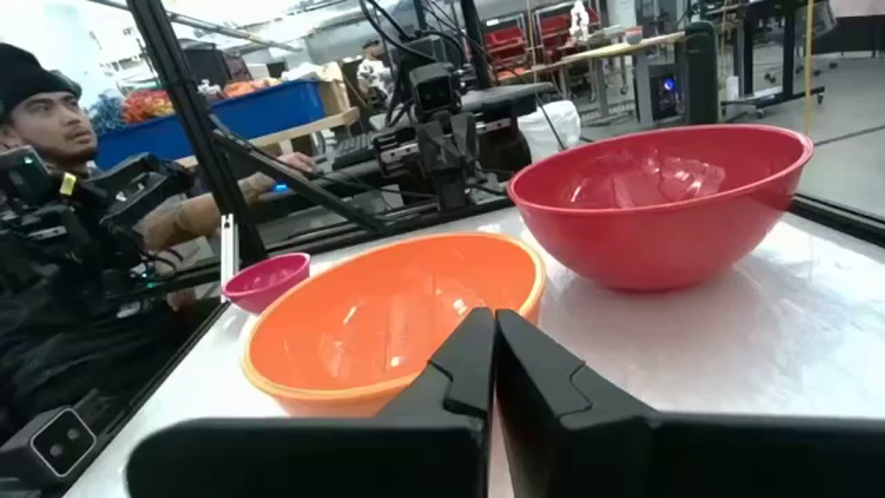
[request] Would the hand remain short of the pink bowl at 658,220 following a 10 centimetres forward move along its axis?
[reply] Yes.
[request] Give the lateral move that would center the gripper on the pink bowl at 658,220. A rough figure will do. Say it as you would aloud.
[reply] Right fifteen centimetres.
